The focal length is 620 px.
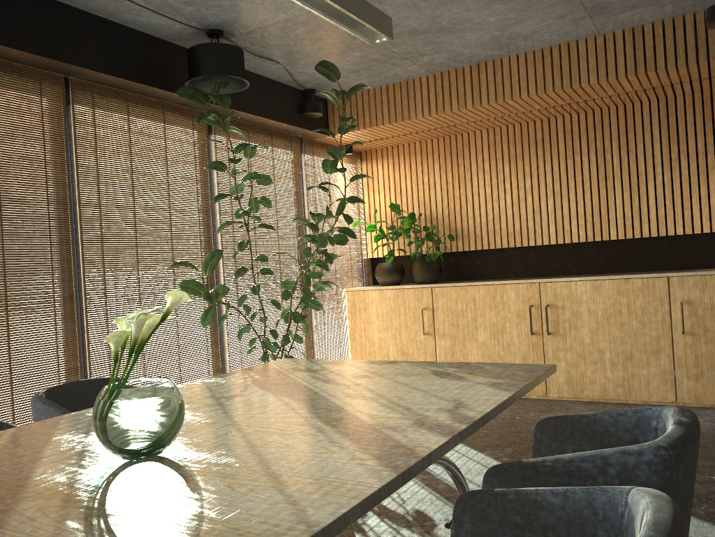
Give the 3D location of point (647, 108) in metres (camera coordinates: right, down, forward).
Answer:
(3.04, -1.68, 6.50)

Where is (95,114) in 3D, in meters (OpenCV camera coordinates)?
(-2.03, -1.19, 4.80)

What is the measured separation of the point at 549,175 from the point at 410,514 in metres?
4.54

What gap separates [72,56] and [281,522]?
4043mm

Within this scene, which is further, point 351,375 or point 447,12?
point 447,12

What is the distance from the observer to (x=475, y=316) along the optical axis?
6.90 m

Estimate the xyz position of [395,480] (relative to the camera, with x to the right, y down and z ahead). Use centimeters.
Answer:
(10, 58, 169)

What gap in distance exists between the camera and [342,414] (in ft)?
8.06

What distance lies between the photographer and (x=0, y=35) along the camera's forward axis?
3.94 metres

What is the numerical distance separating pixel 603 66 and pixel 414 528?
4377 millimetres

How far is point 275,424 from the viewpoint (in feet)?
7.81

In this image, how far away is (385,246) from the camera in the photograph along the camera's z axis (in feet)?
26.7

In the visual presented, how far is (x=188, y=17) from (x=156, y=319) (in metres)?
3.38

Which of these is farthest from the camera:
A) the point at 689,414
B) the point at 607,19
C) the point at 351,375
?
the point at 607,19

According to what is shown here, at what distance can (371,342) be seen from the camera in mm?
7595

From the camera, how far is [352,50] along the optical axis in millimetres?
5657

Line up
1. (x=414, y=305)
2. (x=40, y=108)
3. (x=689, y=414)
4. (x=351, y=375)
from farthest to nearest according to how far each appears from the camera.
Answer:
(x=414, y=305) → (x=40, y=108) → (x=351, y=375) → (x=689, y=414)

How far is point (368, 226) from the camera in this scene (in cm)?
772

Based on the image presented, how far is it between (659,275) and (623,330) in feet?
2.09

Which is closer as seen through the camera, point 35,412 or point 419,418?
point 419,418

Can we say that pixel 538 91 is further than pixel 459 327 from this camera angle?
No

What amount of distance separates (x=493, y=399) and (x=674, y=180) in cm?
491

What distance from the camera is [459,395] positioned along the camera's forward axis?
8.79ft
